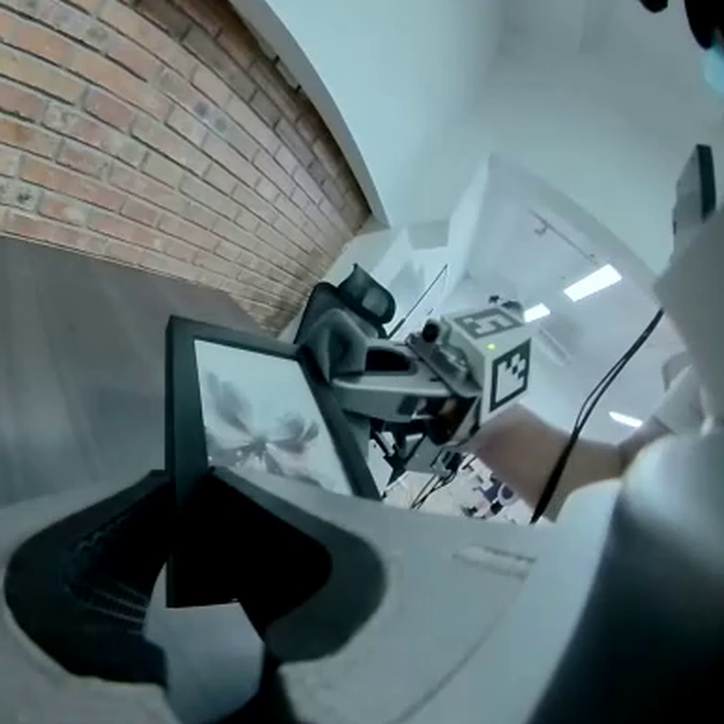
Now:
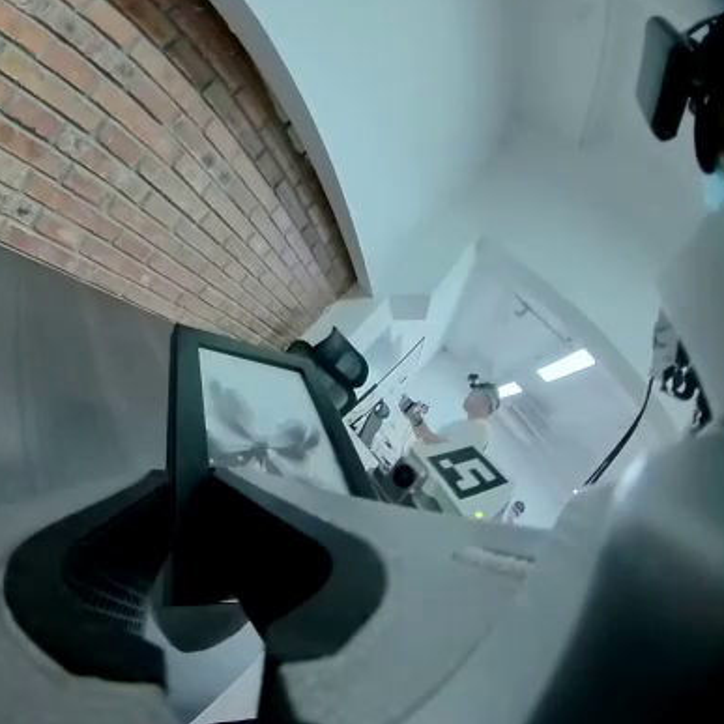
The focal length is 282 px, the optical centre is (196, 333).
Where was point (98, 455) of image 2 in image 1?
[148, 421]
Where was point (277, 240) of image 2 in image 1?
[285, 181]
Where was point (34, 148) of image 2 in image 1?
[21, 131]
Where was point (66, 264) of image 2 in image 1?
[76, 242]
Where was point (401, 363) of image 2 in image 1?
[426, 294]
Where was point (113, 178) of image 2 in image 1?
[107, 145]
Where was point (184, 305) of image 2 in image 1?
[201, 264]
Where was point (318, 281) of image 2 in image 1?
[333, 219]
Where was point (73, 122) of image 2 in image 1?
[56, 96]
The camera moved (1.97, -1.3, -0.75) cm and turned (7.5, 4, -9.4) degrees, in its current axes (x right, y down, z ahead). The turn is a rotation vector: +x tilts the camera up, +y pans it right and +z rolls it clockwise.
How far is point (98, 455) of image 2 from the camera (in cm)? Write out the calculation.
Same point in image 1: (148, 421)
Lens distortion: too large to triangulate
Estimated depth ≈ 35.6 cm
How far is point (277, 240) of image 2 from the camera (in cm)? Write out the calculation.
Same point in image 1: (285, 181)
Lens distortion: too large to triangulate
Estimated depth ≈ 97.4 cm
